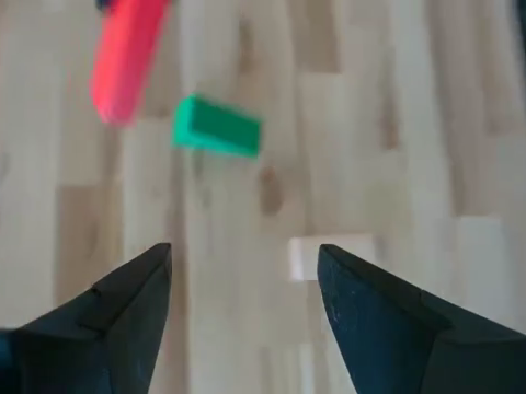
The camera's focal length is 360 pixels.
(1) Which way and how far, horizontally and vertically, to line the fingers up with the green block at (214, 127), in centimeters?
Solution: 1.4 centimetres left, 1.8 centimetres up
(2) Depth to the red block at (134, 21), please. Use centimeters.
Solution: 14.1 centimetres
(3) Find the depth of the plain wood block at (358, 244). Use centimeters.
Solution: 25.8 centimetres
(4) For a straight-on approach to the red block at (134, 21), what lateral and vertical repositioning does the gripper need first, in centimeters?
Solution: 4.4 centimetres left, 7.5 centimetres up
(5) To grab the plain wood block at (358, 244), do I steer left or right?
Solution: right
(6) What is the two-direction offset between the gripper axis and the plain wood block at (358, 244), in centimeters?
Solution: 9.2 centimetres right, 6.3 centimetres down
